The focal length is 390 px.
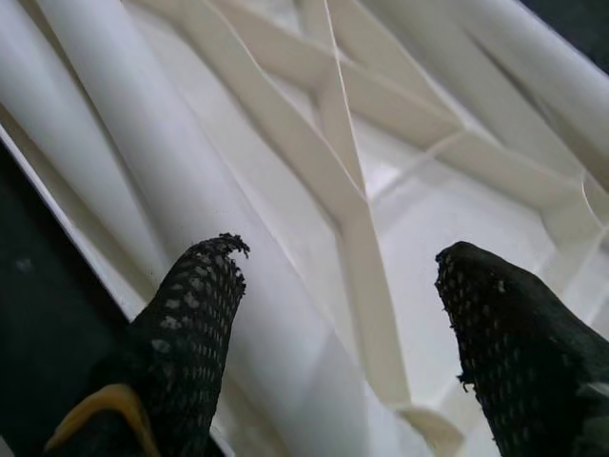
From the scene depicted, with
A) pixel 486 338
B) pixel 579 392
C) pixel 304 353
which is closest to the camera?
pixel 579 392

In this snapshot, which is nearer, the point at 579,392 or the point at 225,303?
the point at 579,392

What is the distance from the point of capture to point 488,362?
2.92 inches

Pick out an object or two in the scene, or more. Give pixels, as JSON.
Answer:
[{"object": "cross-ribs", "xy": [334, 125]}]

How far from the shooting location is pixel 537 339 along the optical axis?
6.1 cm

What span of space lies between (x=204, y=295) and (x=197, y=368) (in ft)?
0.045

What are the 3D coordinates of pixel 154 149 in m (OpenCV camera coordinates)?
(-0.052, -0.025, 0.128)

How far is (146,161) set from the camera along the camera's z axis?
0.128 meters

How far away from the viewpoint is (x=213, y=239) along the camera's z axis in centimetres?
9.8

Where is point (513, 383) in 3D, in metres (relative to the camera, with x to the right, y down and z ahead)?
(0.035, 0.028, 0.066)

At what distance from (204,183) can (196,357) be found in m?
0.074

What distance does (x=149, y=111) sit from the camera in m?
0.131

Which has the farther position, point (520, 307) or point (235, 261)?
point (235, 261)

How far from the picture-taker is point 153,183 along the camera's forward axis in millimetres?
128

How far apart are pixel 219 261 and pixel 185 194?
0.047 metres

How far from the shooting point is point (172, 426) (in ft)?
0.200

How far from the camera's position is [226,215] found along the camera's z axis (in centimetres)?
12.7
